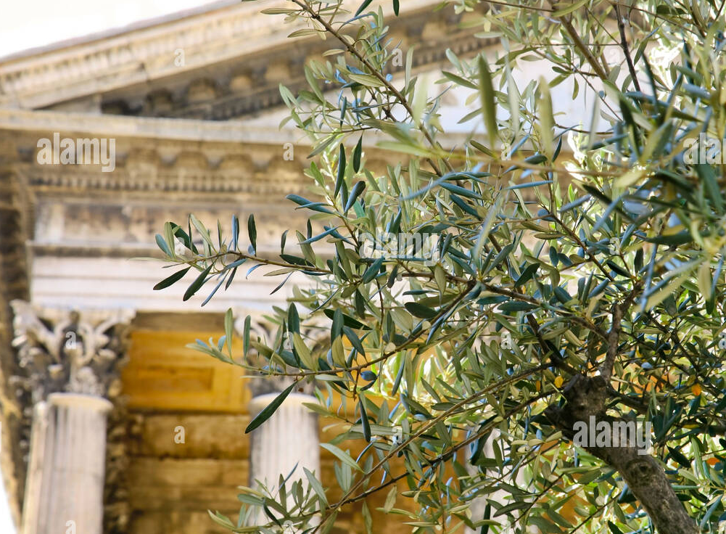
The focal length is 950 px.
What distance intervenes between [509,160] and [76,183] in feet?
28.9

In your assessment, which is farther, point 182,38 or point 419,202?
point 182,38

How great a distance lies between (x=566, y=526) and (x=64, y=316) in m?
7.52

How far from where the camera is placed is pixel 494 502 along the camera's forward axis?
1.75 m

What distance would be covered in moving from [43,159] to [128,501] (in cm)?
809

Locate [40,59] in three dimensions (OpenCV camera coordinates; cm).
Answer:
(-292, -188, 880)

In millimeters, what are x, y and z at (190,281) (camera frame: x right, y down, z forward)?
(-1419, 123, 7897)

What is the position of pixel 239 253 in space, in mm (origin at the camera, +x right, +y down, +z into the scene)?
(-199, -22, 1552)

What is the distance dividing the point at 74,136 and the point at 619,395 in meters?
8.01

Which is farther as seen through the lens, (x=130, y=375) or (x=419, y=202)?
(x=130, y=375)

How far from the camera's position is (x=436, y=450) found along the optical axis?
1.72 meters

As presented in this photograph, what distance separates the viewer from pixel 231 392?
45.5 feet

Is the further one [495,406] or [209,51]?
[209,51]

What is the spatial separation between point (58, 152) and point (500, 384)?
8.08 m

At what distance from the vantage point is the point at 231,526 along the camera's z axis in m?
1.55

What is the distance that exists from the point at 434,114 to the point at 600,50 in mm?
782

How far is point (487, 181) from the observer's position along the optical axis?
1570 mm

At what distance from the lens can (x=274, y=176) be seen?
9.17 meters

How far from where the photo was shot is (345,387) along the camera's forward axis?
147 cm

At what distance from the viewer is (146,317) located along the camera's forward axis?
9.19 metres

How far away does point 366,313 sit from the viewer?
5.13 ft

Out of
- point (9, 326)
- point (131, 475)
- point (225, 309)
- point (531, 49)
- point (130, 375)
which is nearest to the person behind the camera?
point (531, 49)

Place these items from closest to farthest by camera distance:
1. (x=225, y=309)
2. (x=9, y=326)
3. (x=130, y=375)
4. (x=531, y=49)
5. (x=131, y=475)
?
1. (x=531, y=49)
2. (x=225, y=309)
3. (x=9, y=326)
4. (x=130, y=375)
5. (x=131, y=475)
